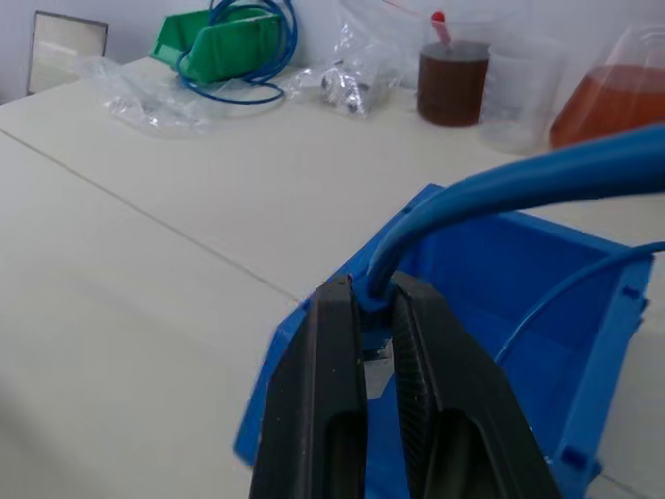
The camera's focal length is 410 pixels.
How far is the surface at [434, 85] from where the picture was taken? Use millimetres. approximately 491 millimeters
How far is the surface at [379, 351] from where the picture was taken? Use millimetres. approximately 95 millimeters
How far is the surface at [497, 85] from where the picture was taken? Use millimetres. approximately 427 millimeters
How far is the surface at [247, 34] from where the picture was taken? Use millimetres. approximately 607 millimeters
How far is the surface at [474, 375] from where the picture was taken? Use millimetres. approximately 63 millimeters
